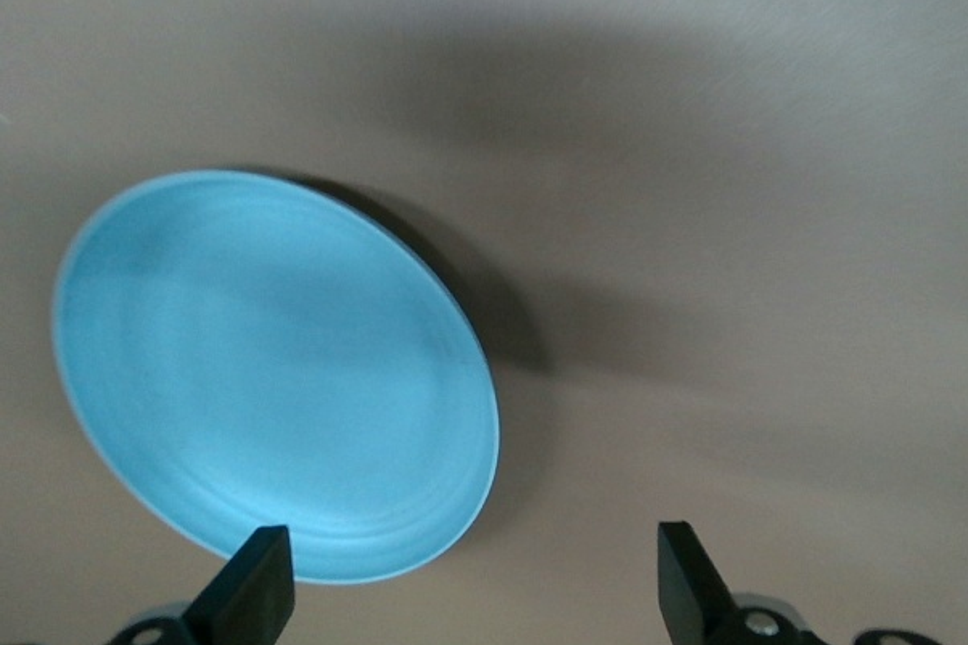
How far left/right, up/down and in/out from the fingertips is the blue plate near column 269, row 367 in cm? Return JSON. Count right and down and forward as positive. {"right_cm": -10.3, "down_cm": -1.6, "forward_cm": 12.6}
